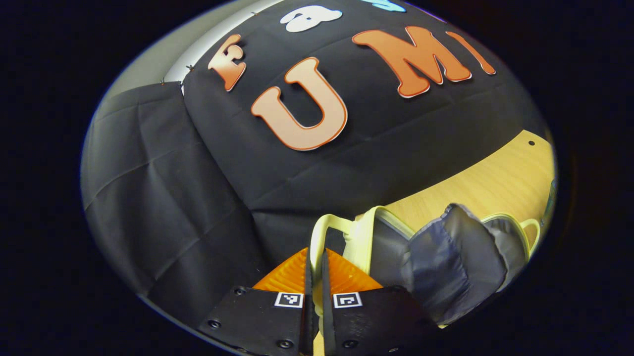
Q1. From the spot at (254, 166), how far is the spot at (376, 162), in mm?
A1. 482 mm

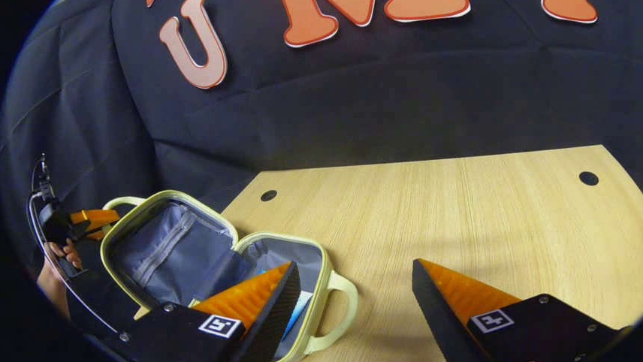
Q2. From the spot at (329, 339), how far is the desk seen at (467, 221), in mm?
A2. 326 mm

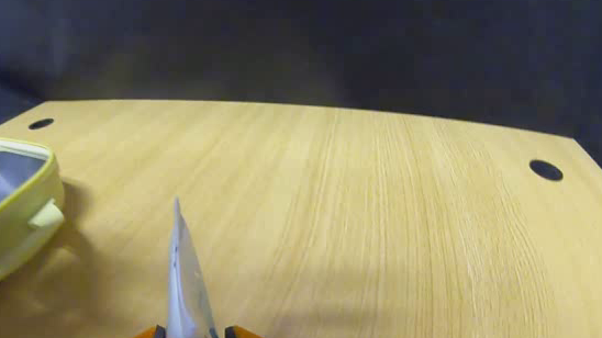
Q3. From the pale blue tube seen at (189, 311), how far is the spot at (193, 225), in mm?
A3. 205 mm

